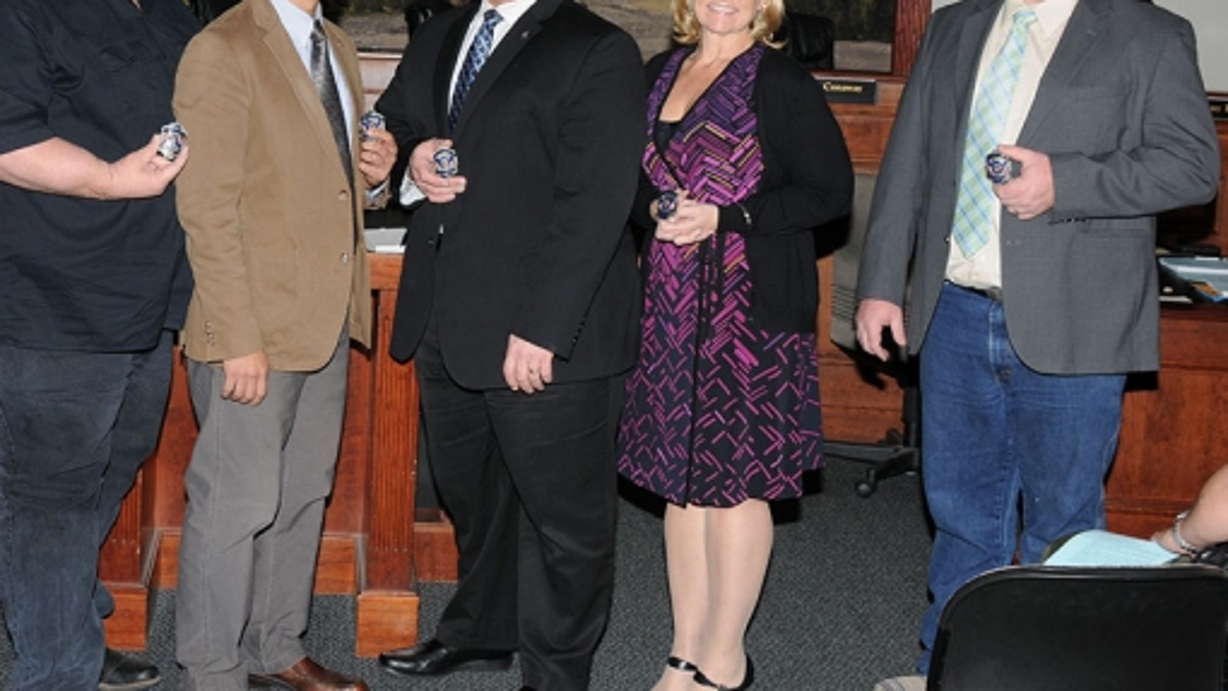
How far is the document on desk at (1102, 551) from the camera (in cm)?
236.5
